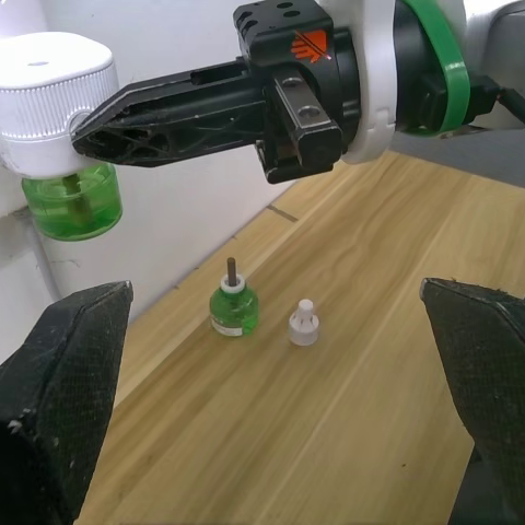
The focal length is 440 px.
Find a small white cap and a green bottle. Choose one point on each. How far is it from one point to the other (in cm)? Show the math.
Small white cap: at (303, 322), depth ≈ 37.6 cm
Green bottle: at (71, 201), depth ≈ 19.7 cm
Difference in the image plane ≈ 15.0 cm
Depth difference = 37.6 − 19.7 = 17.9 cm
Total distance = √(difference in the image plane² + depth difference²) = √(15.0² + 17.9²) = 23.4 cm
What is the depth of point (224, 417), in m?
0.33
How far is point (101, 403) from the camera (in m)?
0.08
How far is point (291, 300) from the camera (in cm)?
42.5
